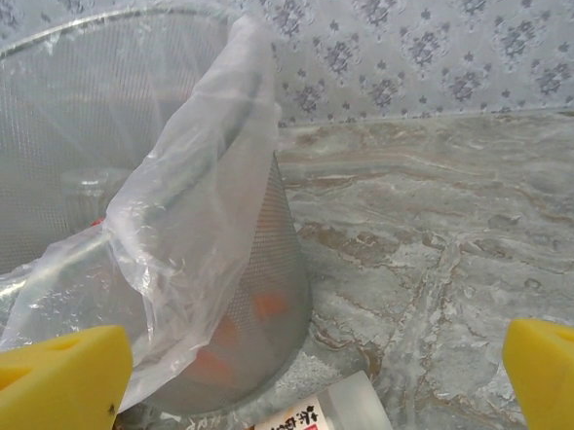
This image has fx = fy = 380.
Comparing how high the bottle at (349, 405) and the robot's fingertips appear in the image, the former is lower.
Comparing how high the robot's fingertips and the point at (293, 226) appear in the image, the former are lower.
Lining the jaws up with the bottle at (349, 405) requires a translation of 2.7 cm right and 19.9 cm down.
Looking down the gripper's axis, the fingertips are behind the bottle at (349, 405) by 12.6 cm.
